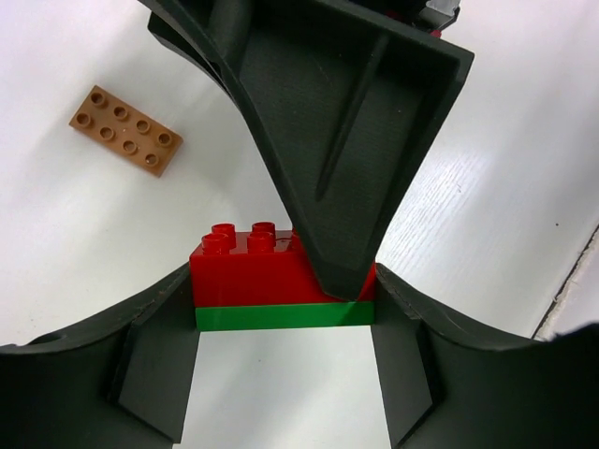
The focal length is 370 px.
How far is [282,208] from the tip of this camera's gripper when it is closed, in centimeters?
12.0

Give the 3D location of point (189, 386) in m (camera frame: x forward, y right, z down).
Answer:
(0.124, -0.039, 0.055)

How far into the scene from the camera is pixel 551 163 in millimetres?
308

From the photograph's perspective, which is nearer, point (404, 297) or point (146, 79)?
point (404, 297)

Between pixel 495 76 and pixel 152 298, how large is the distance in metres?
0.316

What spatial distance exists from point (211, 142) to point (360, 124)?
0.567ft

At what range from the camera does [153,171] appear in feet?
0.800

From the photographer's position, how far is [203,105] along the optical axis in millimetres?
256

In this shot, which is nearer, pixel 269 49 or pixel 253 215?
pixel 269 49

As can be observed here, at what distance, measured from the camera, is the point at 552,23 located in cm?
31.0

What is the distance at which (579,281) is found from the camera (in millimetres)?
306

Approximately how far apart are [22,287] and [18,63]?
0.145 meters

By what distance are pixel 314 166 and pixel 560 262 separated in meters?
0.297

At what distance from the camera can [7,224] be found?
23.2cm

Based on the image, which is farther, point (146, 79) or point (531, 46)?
point (531, 46)

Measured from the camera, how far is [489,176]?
297mm

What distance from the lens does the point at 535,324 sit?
0.302 m

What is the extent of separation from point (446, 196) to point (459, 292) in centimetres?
7.6

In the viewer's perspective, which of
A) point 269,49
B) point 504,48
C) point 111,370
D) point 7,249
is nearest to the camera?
point 111,370

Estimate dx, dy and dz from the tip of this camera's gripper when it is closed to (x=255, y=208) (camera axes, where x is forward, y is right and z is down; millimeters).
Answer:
(112, -27, -30)

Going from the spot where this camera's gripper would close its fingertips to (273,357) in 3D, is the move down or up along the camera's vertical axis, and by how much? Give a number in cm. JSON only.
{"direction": "down", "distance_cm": 7.7}

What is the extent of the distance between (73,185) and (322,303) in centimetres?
20.1

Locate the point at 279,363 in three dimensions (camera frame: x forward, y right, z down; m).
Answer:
(0.263, -0.017, 0.100)

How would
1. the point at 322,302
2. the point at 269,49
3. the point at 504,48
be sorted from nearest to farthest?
the point at 269,49 < the point at 322,302 < the point at 504,48

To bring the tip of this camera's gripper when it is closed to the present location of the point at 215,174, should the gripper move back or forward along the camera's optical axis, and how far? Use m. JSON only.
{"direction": "forward", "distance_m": 0.108}

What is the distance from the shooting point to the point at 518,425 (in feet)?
0.170

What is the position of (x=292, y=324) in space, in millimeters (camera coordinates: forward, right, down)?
(130, -4, 35)
